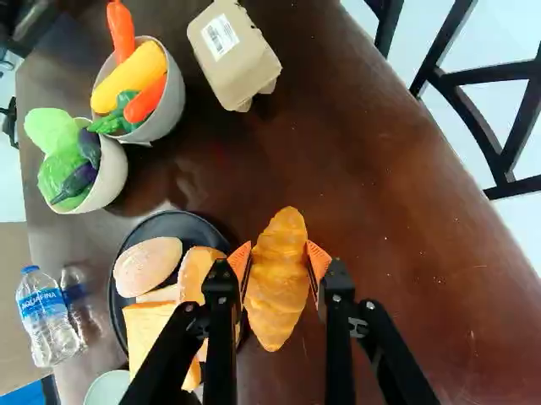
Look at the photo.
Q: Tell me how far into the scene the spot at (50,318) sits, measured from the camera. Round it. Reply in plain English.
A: Seen from the camera, the spot at (50,318) lies at a depth of 14 inches.
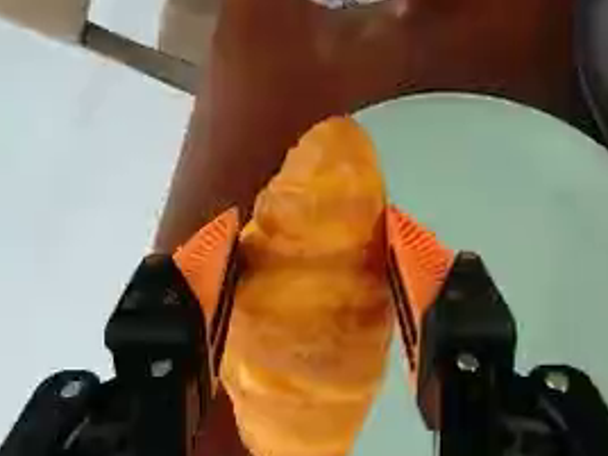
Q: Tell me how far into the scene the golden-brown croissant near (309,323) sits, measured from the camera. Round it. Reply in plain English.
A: Seen from the camera, the golden-brown croissant near (309,323) lies at a depth of 6 inches.
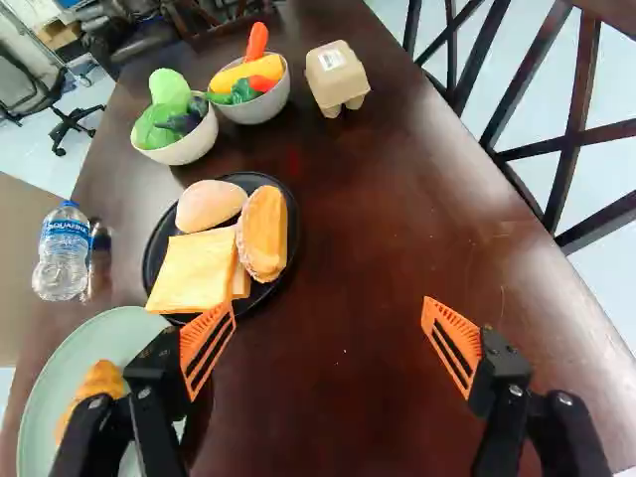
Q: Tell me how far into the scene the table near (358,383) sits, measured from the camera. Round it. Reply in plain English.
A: Seen from the camera, the table near (358,383) lies at a depth of 10 inches.
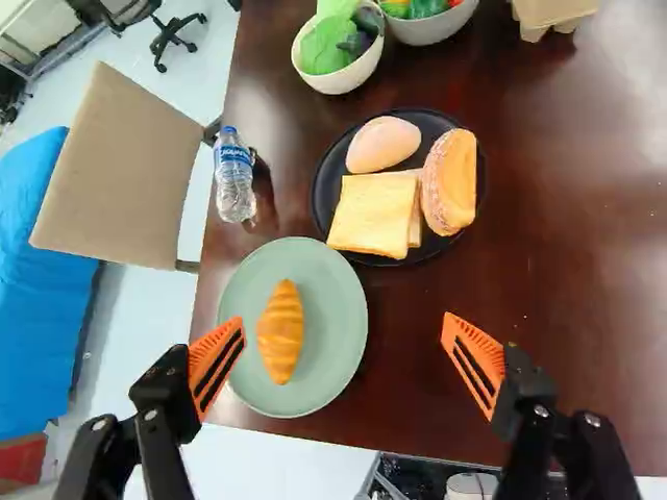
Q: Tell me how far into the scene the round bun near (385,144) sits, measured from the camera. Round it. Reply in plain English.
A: Seen from the camera, the round bun near (385,144) lies at a depth of 14 inches.
